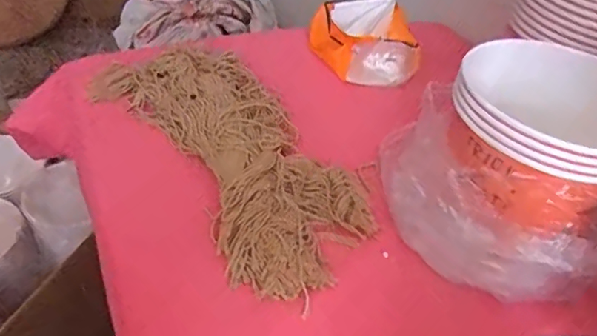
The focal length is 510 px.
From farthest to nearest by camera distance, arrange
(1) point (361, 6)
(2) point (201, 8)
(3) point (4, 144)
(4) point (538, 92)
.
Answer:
(2) point (201, 8), (3) point (4, 144), (1) point (361, 6), (4) point (538, 92)

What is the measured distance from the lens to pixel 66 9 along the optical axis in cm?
231.2

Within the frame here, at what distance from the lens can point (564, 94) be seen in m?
0.490

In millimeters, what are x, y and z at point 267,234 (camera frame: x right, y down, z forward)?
(-26, 55, 429)

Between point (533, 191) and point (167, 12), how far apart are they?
1085mm

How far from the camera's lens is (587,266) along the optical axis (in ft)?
1.322

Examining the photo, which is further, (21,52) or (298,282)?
(21,52)

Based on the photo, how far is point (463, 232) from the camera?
0.419 metres

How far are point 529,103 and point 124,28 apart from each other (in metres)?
1.108

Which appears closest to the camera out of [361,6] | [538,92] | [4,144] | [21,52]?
[538,92]

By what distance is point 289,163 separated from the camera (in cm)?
49.9

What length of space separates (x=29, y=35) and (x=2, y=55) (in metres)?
0.143

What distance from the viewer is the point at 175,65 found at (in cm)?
59.5

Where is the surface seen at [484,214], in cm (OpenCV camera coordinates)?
(14.8, 3.7, 41.1)

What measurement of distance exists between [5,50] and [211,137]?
84.57 inches

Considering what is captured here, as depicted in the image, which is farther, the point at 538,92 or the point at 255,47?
the point at 255,47

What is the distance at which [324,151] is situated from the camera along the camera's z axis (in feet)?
3.015

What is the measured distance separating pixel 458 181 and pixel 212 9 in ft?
3.077

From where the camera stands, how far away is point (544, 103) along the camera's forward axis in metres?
0.495

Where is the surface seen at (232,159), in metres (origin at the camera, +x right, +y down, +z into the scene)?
(-0.063, -0.008, 0.494)

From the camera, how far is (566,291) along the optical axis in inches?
16.20

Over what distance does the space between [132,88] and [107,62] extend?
7.0cm

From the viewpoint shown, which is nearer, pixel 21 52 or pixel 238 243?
pixel 238 243
